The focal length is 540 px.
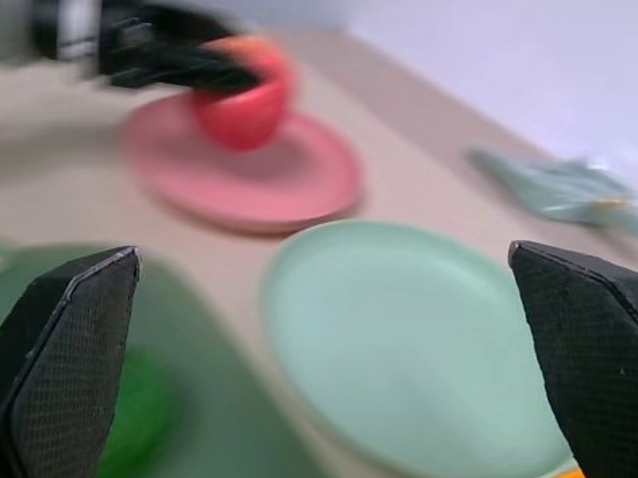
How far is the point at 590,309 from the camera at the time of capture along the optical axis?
80 millimetres

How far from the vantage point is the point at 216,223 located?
0.361 m

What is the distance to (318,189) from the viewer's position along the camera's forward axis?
42.1cm

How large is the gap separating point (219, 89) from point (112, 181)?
0.104 metres

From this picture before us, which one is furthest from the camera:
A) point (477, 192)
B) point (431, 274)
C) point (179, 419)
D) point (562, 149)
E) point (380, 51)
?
point (380, 51)

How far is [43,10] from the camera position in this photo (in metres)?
0.282

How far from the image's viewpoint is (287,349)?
0.289 meters

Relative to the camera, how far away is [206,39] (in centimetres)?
34.5

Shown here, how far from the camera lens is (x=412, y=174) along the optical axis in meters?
0.502

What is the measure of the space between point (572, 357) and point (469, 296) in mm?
291

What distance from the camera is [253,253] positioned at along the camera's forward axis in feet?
1.147

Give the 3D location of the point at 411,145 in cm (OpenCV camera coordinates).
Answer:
(9.4, -9.6, 55.5)

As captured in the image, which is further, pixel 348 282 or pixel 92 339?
pixel 348 282

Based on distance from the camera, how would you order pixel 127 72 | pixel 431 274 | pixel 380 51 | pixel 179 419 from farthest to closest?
pixel 380 51
pixel 431 274
pixel 127 72
pixel 179 419

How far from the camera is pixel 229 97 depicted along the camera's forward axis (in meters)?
0.344

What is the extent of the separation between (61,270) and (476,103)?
0.685m

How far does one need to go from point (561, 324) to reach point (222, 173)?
34.2cm

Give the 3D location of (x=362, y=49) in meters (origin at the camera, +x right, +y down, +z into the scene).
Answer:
(0.064, -0.280, 0.791)

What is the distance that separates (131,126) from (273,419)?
0.849 ft

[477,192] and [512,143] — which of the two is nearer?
[477,192]

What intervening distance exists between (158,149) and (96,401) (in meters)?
0.349

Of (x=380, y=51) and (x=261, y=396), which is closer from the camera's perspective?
(x=261, y=396)

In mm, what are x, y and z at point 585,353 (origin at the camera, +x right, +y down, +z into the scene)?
(39, 17, 81)
